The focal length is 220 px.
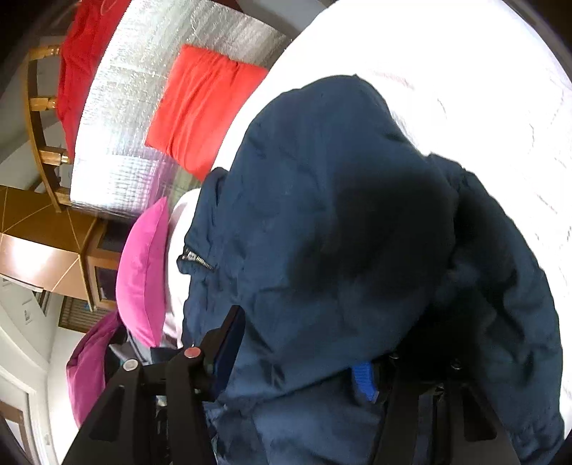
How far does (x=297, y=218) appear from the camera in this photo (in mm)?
134

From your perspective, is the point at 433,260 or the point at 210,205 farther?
the point at 210,205

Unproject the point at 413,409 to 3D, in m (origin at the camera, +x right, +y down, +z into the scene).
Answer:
(0.037, 0.047, 0.045)

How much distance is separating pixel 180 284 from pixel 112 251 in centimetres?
56.4

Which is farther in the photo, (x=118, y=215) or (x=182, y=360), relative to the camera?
(x=118, y=215)

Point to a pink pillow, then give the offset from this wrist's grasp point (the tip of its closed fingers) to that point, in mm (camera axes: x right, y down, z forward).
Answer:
[143,272], offset (-346, 10, 312)

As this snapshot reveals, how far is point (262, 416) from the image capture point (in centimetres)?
14.7

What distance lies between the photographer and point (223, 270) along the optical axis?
0.741ft

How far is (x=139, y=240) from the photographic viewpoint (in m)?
0.441

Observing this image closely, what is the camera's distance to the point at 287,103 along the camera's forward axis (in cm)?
14.3

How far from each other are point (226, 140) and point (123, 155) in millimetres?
569

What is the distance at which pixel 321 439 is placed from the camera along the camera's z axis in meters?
0.095

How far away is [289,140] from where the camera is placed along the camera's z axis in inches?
5.62

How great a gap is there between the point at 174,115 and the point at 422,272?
0.766 metres

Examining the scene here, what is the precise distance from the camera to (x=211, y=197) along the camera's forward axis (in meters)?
0.274

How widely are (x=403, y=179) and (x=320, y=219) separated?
5.4 centimetres

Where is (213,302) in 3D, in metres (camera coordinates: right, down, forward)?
(-0.094, 0.063, 0.260)

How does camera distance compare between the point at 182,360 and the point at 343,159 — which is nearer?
the point at 182,360
